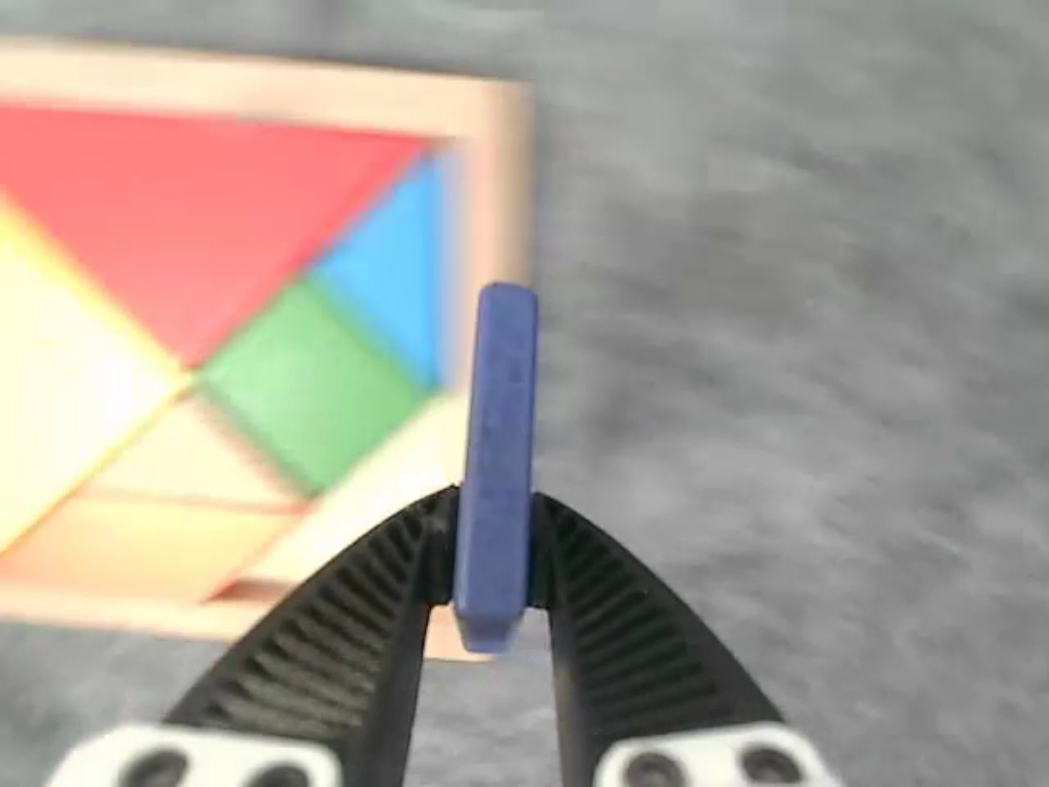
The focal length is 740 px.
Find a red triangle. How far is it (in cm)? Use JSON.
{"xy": [190, 213], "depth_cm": 13.8}
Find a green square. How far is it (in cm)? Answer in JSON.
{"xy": [304, 381], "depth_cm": 14.7}
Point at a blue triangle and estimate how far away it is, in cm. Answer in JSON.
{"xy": [377, 274], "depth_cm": 14.1}
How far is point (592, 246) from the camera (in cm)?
14.9
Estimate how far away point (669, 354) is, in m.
0.155
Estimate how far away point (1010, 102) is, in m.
0.137
